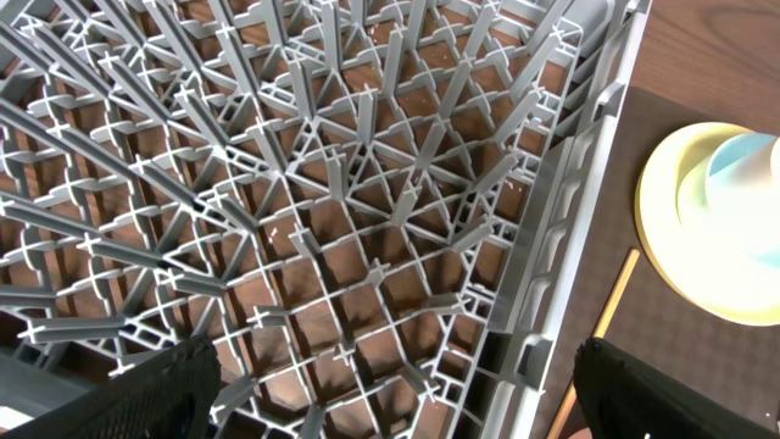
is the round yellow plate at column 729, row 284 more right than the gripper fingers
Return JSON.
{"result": true}

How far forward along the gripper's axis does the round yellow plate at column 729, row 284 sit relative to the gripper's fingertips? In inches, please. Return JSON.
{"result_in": 8.7}

